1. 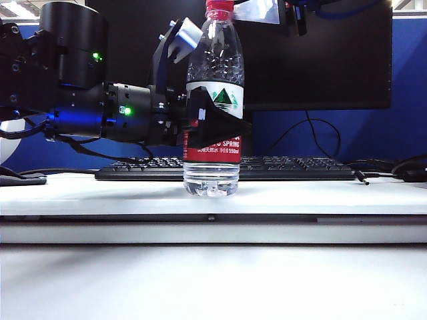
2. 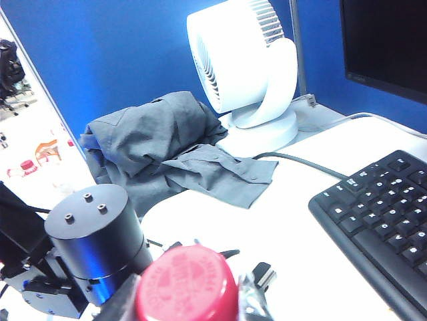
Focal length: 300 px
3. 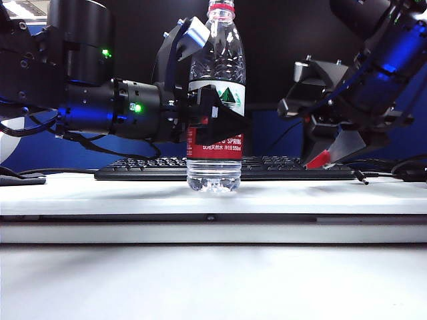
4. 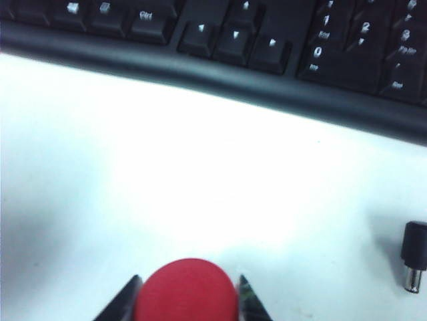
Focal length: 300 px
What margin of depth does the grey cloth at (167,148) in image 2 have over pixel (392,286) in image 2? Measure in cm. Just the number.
24.4
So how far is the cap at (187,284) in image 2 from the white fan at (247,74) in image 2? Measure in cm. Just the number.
47.1
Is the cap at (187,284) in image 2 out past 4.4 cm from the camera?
yep
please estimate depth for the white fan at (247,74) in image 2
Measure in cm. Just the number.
51.9
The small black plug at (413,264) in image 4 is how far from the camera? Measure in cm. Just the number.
11.8
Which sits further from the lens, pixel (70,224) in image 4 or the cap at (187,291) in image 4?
pixel (70,224) in image 4
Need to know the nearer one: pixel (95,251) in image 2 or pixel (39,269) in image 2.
pixel (95,251) in image 2
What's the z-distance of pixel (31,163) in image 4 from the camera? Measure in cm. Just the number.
16.0
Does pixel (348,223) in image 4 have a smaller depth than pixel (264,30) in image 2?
yep
